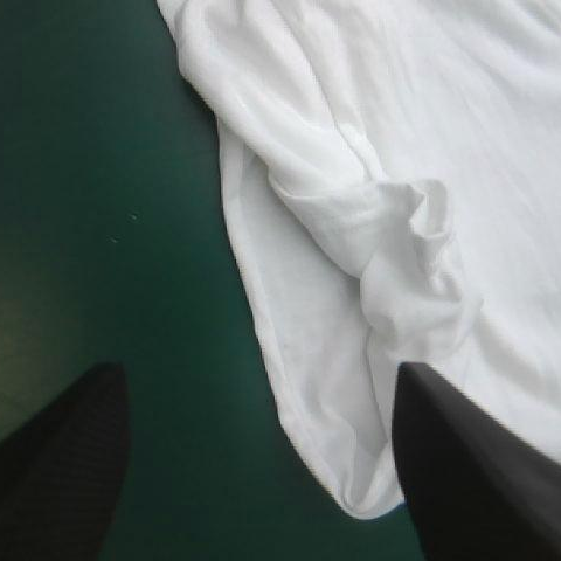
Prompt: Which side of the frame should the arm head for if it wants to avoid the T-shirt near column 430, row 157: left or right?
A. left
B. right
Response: A

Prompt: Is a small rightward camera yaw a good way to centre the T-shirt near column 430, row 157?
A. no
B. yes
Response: B

